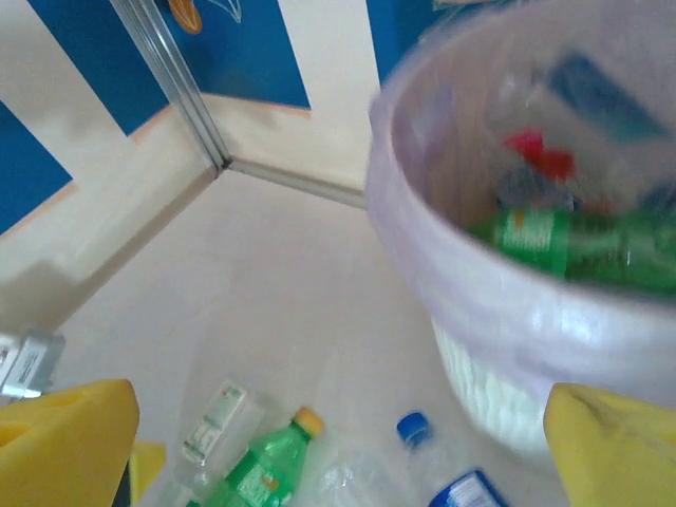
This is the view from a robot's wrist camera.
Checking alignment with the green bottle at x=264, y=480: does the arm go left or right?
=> left
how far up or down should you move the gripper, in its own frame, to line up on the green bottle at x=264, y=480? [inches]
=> down by 10.3 inches
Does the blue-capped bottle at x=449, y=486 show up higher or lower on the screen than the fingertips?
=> lower
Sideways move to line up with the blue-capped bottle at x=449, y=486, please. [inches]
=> right by 3.4 inches
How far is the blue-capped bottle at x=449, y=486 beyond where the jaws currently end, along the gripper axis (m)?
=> 0.138 meters
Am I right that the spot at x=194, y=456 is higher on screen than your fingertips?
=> no
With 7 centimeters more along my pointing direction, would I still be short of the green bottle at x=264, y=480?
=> yes
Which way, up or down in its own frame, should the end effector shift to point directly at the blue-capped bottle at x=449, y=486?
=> down
